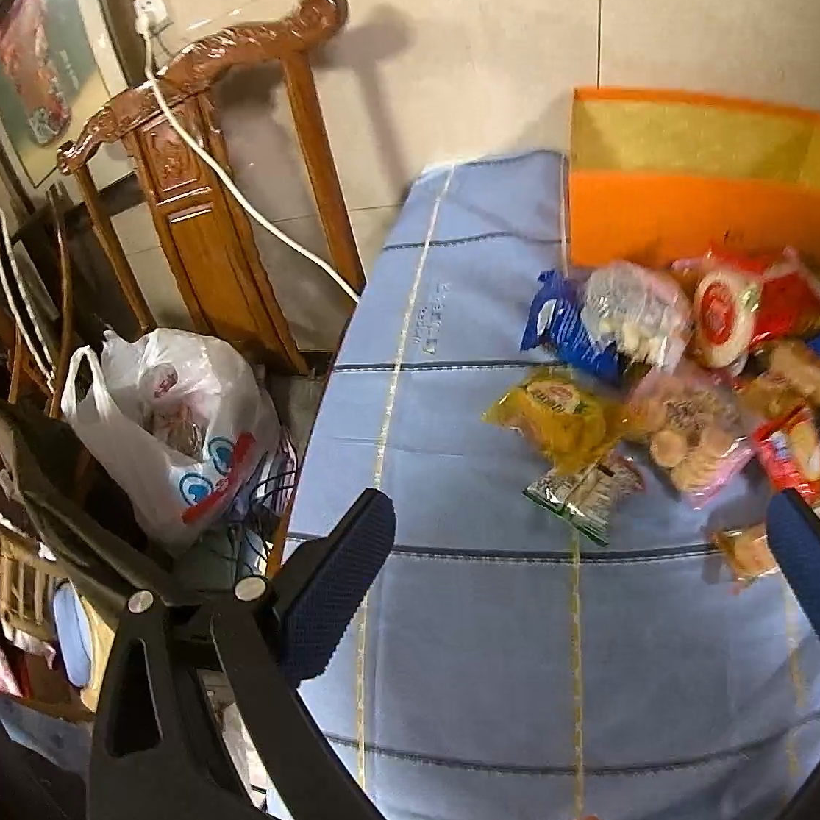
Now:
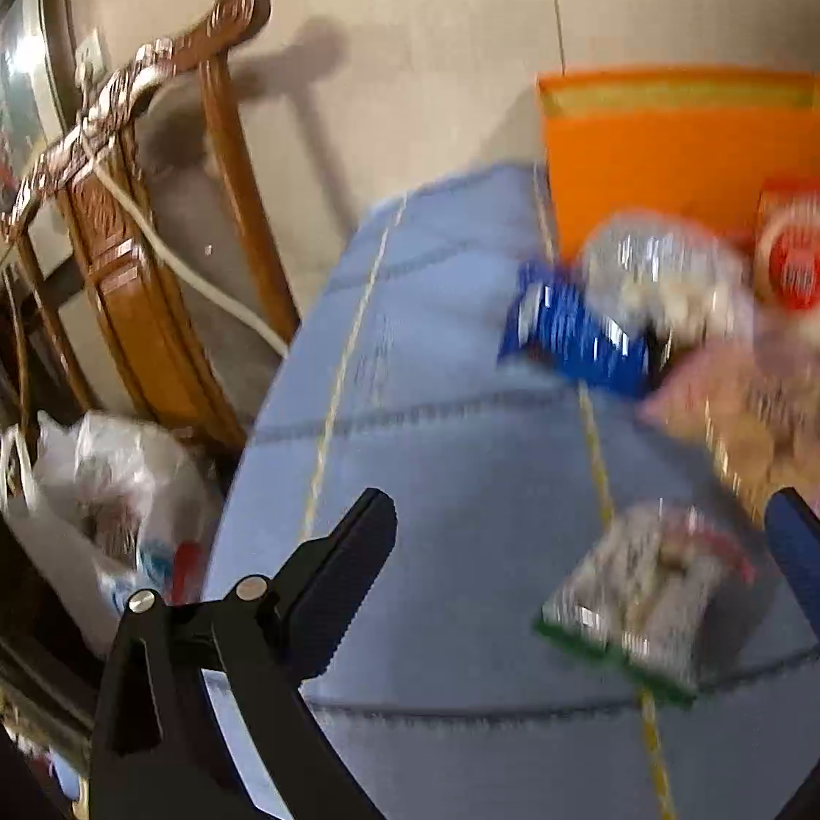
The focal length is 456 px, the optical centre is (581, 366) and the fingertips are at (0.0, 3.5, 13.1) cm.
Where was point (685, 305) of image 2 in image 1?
[636, 340]
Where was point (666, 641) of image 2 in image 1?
[595, 510]
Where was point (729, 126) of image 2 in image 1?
[709, 189]
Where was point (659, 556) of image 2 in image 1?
[599, 466]
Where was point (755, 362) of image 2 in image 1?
[676, 385]
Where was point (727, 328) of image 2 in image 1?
[659, 362]
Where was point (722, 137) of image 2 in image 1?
[703, 195]
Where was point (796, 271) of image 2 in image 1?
[714, 315]
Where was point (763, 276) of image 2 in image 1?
[697, 308]
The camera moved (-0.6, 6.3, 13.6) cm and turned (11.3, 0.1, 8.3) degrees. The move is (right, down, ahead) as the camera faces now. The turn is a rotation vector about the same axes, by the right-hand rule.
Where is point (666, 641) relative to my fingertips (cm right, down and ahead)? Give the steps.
In image 1: (595, 510)
Lens distortion: too large to triangulate
Depth ≈ 13.8 cm
Right of the camera ≈ 3.0 cm
Down from the camera ≈ 9.7 cm
Offset = (right, down, depth) - fingertips = (3.0, 9.7, 13.8) - (0.0, 3.5, 13.1) = (3.0, 6.2, 0.7) cm
Between the fingers? no
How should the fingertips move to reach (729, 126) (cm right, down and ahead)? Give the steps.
In image 1: (709, 189)
Lens distortion: too large to triangulate
Depth ≈ 25.8 cm
Right of the camera ≈ 9.7 cm
Down from the camera ≈ -15.8 cm
Offset = (right, down, depth) - fingertips = (9.7, -15.8, 25.8) - (0.0, 3.5, 13.1) = (9.7, -19.3, 12.7) cm
Between the fingers? no
